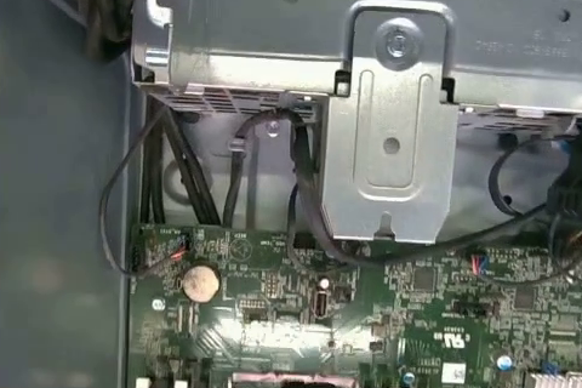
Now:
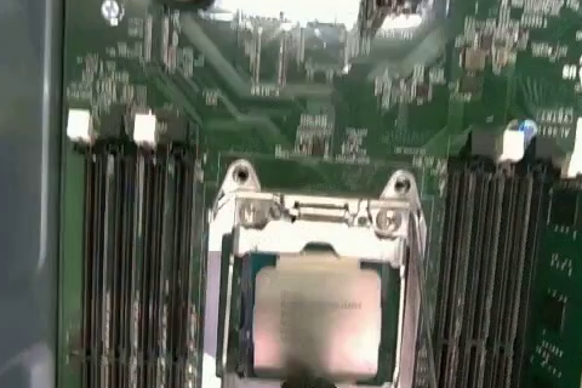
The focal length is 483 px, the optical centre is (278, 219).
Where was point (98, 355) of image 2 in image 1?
out of view
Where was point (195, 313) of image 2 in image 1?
out of view
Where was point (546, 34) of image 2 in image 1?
[423, 314]
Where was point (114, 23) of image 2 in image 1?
[159, 310]
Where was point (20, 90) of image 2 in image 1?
[108, 369]
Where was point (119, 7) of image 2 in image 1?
[162, 301]
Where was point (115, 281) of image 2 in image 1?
out of view
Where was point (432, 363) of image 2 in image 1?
out of view
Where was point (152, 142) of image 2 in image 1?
out of view
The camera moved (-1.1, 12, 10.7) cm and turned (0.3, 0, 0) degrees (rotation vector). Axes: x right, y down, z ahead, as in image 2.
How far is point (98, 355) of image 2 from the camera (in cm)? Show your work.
Match in image 1: out of view, so can't triangulate
Estimated depth: about 17.3 cm
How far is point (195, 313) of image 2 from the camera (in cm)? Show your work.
Match in image 1: out of view, so can't triangulate
Estimated depth: about 17.2 cm
